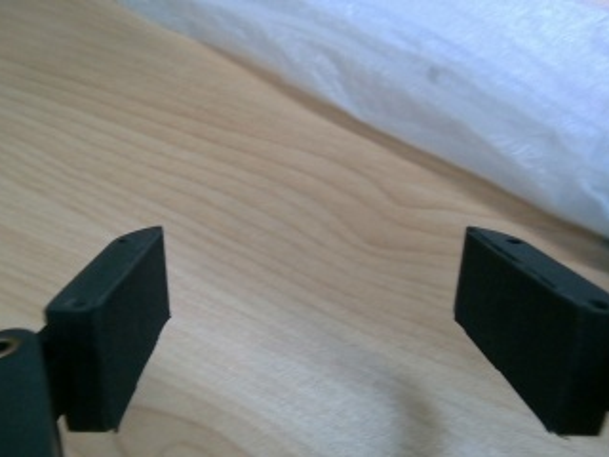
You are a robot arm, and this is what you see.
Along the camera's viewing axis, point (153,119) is 8in out.
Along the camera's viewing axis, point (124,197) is 7in out.
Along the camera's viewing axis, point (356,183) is 7in out.
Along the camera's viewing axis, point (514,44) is 10in out.
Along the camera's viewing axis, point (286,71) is 9in out.
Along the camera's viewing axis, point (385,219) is 7in out.
